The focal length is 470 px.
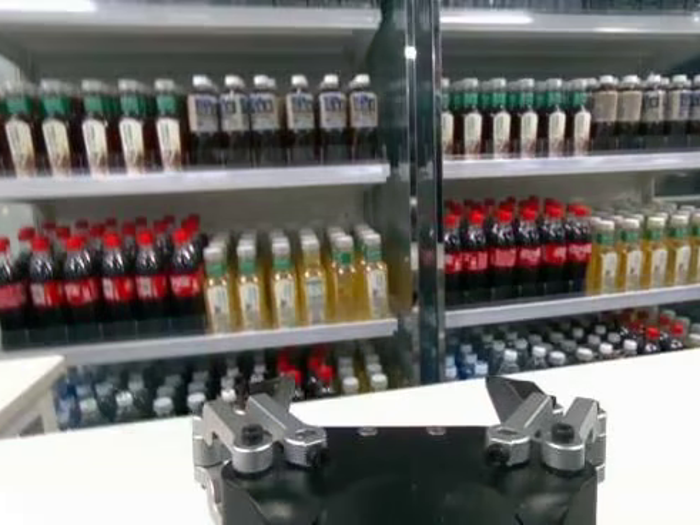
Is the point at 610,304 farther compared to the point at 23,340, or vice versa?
the point at 610,304

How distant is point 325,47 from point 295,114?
266mm

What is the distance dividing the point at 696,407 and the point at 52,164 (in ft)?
3.822

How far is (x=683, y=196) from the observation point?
1.432m

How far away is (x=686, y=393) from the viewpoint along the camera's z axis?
546 mm

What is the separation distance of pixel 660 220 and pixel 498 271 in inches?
18.45

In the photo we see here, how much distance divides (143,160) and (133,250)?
0.633 ft

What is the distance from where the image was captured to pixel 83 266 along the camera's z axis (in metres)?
0.997

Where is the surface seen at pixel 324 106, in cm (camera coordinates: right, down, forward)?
(-5.6, -34.4, 104.6)

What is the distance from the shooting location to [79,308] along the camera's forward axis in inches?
39.55

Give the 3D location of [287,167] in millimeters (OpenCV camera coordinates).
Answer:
(-137, -207, 1041)

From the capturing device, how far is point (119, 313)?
3.354 ft

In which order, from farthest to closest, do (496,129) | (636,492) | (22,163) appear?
(496,129), (22,163), (636,492)

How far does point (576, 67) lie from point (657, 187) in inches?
19.19

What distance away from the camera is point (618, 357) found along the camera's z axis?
1.230 m

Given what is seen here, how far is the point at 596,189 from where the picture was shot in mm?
1491

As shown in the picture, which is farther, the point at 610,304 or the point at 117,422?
the point at 610,304

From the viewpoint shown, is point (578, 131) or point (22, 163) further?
point (578, 131)

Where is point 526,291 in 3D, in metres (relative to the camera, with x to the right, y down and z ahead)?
(0.449, 0.074, 1.177)

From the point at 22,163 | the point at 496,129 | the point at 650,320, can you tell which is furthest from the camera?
the point at 650,320

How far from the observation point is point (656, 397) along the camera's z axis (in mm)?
539

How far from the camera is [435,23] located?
93.1 centimetres

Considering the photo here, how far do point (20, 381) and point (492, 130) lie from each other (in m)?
1.051
